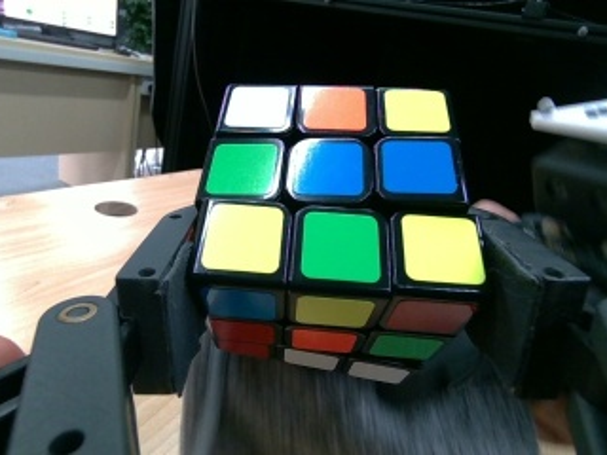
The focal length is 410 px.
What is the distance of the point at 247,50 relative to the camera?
1465mm

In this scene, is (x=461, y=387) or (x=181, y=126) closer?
(x=461, y=387)

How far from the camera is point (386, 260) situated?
82mm

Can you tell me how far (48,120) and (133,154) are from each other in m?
0.434

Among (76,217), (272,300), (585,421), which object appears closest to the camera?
(585,421)

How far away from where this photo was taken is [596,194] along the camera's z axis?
160 mm

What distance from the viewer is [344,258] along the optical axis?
83mm

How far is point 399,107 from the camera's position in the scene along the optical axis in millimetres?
106

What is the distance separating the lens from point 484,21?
3.514ft

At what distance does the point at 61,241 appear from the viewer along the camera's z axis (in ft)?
1.276

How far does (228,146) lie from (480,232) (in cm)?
6.0

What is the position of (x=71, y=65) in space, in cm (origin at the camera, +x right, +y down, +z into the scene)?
(-90.9, -63.5, 156.1)

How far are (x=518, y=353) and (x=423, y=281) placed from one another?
0.020 meters

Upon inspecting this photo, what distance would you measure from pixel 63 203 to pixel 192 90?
1.186m

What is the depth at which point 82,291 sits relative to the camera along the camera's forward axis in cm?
32.8

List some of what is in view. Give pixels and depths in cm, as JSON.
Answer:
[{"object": "cloth", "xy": [359, 419], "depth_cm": 13.4}, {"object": "cube", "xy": [336, 228], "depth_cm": 8.6}]

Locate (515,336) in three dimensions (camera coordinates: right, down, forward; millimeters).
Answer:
(38, 19, 75)

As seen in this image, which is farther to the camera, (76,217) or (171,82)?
(171,82)
